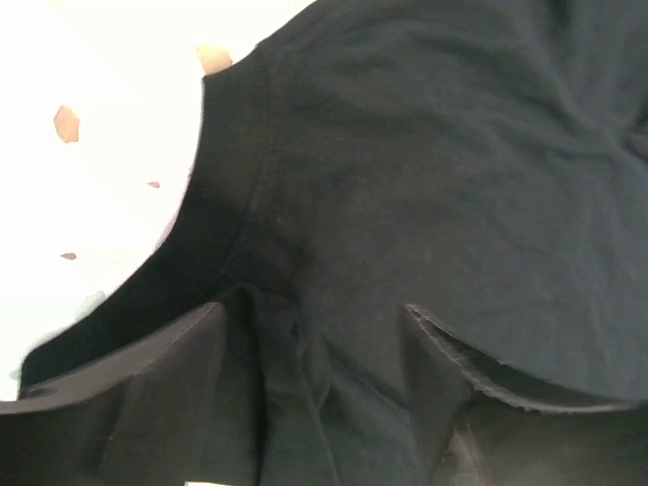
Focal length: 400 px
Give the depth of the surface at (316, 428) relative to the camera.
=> about 21.8 centimeters
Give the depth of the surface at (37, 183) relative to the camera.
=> about 13.9 centimeters
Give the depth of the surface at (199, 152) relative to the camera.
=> about 16.0 centimeters
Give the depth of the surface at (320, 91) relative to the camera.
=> about 17.5 centimeters
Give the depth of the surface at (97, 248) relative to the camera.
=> about 15.3 centimeters
